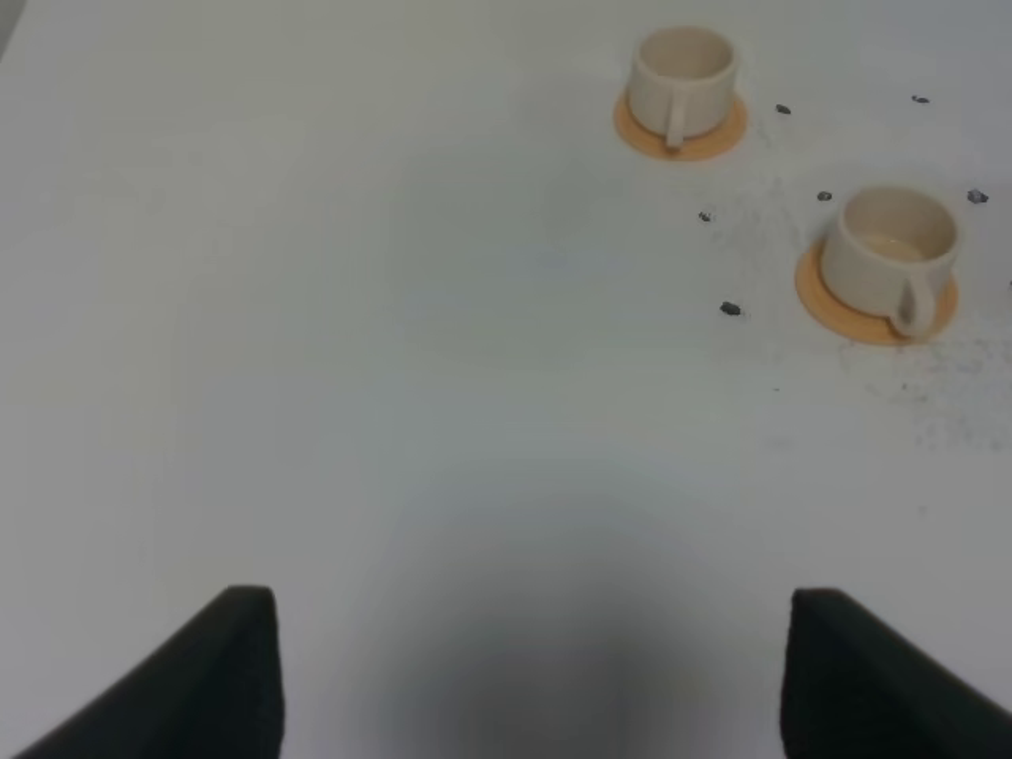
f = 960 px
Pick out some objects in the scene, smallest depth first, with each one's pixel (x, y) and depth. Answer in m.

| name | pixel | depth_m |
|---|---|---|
| round orange coaster | [813, 293] | 0.448 |
| beige cup | [891, 252] | 0.448 |
| beige cup | [682, 81] | 0.480 |
| round orange coaster | [720, 141] | 0.512 |

